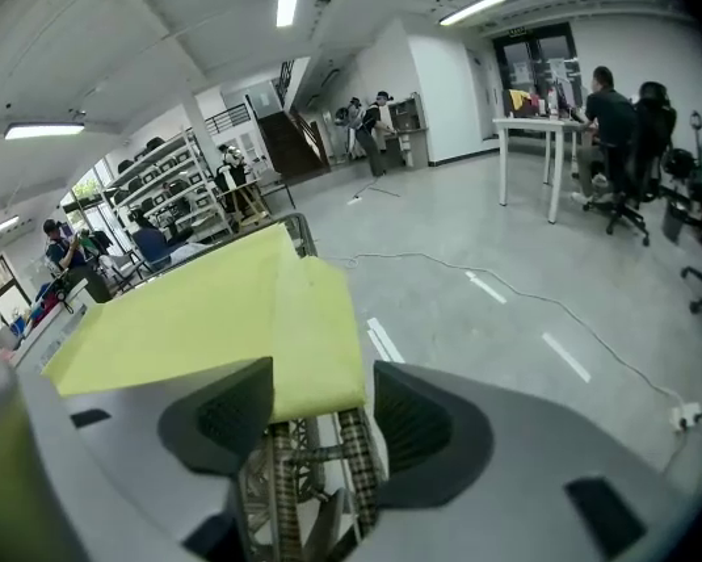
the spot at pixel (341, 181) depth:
3.62m
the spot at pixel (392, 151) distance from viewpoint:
3.56m
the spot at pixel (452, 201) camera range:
1.85m
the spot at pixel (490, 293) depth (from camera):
0.93m
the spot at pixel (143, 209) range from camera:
2.14m
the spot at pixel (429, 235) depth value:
1.46m
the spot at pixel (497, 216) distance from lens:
1.45m
